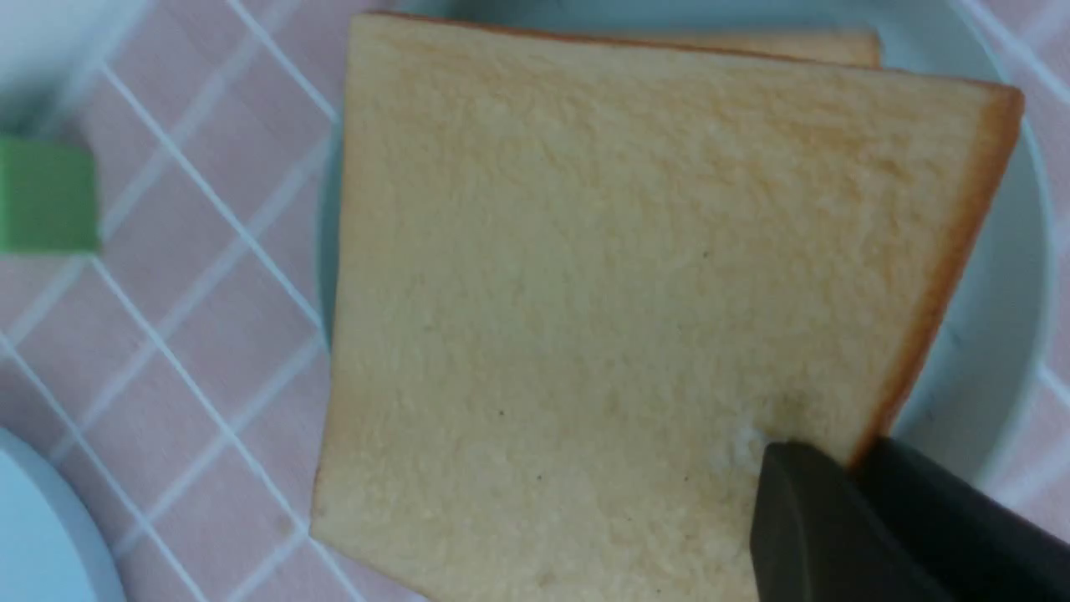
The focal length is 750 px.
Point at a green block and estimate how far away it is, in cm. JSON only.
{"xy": [46, 170], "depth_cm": 23.8}
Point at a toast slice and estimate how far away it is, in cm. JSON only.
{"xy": [659, 227], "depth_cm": 10.9}
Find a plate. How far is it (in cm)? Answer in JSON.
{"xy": [960, 416], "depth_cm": 19.5}
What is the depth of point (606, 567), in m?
0.122
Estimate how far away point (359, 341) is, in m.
0.134
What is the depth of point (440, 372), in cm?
12.9
